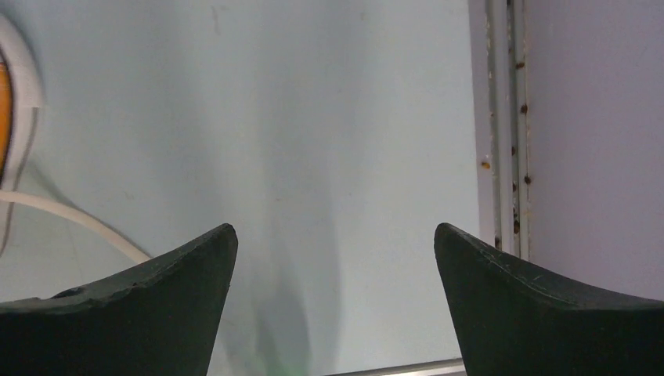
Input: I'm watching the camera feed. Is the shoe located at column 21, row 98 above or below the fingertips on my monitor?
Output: above
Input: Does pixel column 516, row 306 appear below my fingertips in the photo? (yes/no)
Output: yes
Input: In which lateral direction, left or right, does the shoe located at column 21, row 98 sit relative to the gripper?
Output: left
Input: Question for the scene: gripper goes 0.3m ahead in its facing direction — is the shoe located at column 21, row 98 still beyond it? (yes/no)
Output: no
